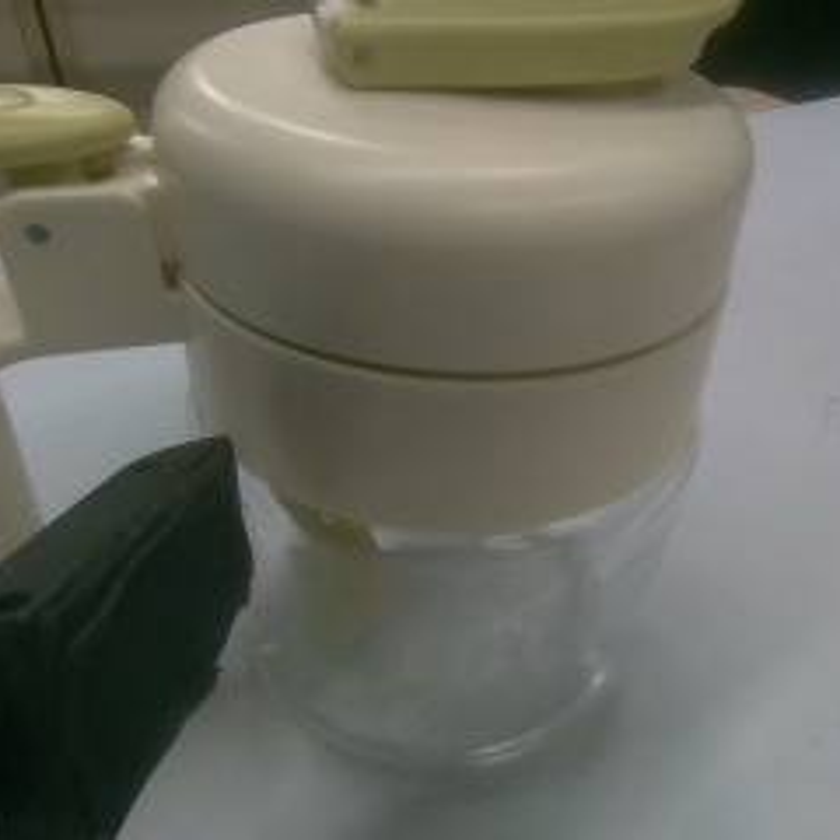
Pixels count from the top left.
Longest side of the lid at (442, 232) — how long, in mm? 67 mm
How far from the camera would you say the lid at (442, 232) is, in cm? 8 cm
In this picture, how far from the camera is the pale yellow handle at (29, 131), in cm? 8 cm
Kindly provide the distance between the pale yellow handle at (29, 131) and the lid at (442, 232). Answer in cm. 5 cm
